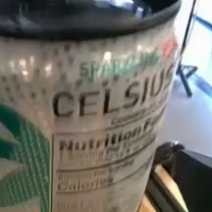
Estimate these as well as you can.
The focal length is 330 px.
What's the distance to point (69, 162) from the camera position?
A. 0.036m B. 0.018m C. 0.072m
C
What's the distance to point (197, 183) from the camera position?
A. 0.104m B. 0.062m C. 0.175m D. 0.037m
A
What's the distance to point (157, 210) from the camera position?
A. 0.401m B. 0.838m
A
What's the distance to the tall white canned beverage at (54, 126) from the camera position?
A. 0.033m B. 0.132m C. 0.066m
C
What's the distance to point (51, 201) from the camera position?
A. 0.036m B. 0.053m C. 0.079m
C
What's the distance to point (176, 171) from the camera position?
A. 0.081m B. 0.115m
B
